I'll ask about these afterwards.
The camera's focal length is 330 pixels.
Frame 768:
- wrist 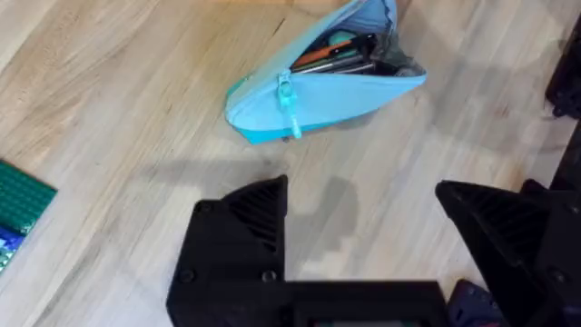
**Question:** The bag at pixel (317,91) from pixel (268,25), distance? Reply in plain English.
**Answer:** Around 14.3 cm, point to point.

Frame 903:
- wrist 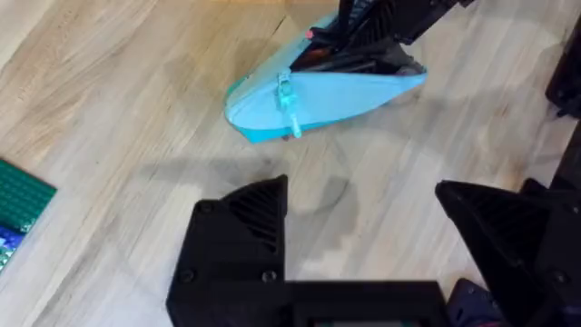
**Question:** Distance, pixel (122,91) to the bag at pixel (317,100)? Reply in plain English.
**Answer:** 23.0 cm or so.

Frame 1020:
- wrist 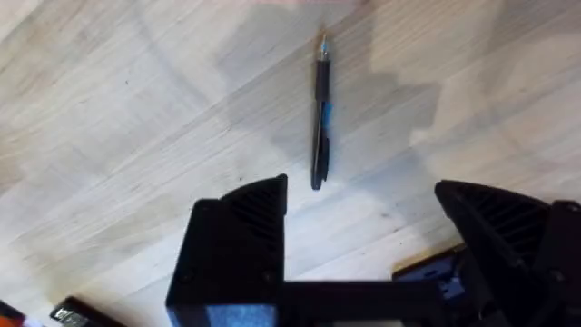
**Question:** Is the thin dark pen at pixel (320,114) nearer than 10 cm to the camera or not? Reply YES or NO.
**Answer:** NO

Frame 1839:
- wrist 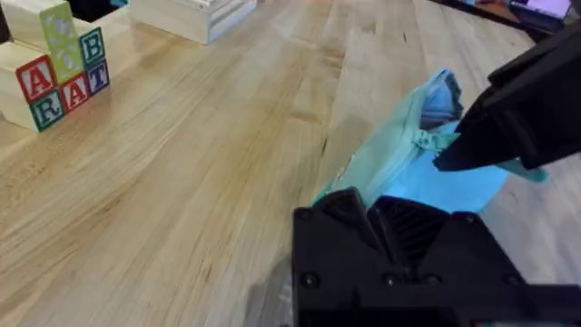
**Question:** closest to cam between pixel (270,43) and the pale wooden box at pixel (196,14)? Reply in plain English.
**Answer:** Looks like the pale wooden box at pixel (196,14).

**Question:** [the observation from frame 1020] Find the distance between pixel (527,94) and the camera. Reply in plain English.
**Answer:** I'd say 29.3 cm.

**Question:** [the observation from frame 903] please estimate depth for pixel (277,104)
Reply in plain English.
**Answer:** Its depth is about 35.5 cm.

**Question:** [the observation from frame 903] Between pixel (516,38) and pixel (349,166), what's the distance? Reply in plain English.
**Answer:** The distance is about 34.2 cm.

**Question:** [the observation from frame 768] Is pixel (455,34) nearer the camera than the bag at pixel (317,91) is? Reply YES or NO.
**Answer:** NO

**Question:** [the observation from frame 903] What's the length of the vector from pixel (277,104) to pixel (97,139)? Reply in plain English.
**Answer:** It comes to 21.1 cm.

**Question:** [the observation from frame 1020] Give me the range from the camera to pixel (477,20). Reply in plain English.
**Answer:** Looks like 26.3 cm.

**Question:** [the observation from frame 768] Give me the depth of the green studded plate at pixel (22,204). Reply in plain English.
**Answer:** It's 35.5 cm away.

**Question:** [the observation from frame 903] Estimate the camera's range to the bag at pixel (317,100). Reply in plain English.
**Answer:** Depth: 36.6 cm.

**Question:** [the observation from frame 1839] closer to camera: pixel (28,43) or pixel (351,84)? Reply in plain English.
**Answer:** Pixel (28,43) is nearer the lens.

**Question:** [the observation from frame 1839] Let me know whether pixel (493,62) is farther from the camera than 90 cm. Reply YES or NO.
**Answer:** NO

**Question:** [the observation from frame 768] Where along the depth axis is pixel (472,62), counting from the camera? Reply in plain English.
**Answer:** Approximately 48.7 cm.

